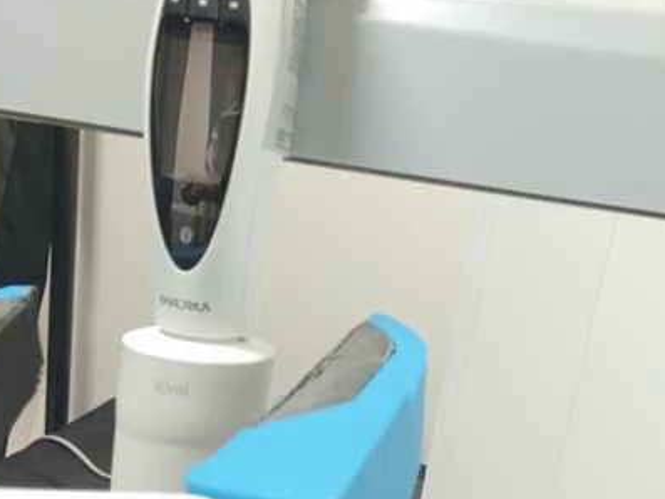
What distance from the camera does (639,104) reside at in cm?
17.4

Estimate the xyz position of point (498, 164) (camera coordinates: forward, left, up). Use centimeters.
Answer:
(18.5, -4.3, 2.2)

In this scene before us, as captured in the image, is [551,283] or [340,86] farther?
[551,283]

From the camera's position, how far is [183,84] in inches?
6.79

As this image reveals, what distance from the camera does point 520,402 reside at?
36.3cm

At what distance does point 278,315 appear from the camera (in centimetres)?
106.4

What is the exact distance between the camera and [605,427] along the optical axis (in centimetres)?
28.7

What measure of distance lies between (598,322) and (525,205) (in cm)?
10.1

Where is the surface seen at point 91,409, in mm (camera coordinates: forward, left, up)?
(1153, 360, -243)

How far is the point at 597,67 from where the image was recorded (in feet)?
0.580

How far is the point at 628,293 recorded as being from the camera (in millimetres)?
283

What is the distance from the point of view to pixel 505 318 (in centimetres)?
39.3

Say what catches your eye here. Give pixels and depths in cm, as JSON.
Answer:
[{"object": "pipette", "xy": [206, 263], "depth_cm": 17.6}]

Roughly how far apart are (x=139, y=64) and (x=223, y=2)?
51 mm

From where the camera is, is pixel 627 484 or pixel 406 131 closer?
pixel 406 131

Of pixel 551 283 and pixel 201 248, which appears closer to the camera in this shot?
pixel 201 248

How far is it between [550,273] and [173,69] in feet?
0.763

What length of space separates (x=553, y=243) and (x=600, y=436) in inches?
3.92
